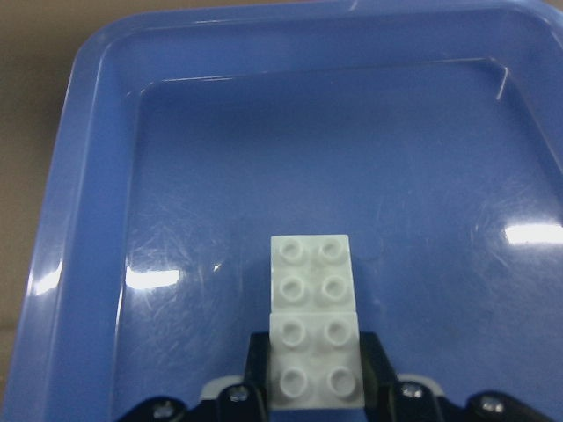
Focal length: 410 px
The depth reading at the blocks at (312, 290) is 15.5 cm.
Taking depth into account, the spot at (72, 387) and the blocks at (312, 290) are 9.3 cm apart.
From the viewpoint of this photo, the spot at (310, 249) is 16.3 cm away.
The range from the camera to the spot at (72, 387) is 14.5 cm.
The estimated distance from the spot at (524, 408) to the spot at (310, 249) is 8.6 cm.
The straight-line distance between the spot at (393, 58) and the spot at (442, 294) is 14.5 cm.
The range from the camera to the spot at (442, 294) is 17.6 cm.
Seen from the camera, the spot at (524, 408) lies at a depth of 10.2 cm.
